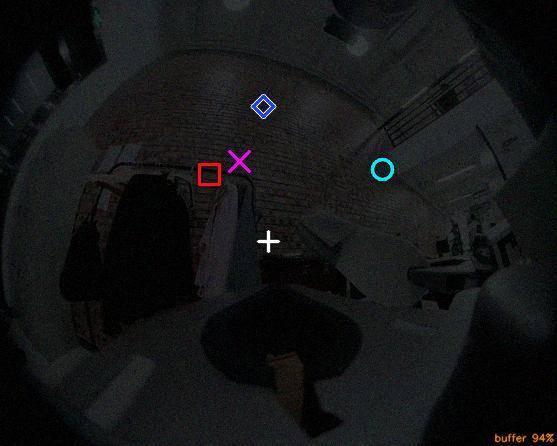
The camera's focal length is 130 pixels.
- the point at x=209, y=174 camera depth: 88.6 cm
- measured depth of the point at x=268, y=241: 93.4 cm
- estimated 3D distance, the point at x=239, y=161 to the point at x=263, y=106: 92.8 cm
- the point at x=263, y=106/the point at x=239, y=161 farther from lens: The point at x=263, y=106
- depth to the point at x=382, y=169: 191.5 cm
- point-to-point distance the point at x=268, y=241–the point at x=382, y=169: 243.0 cm
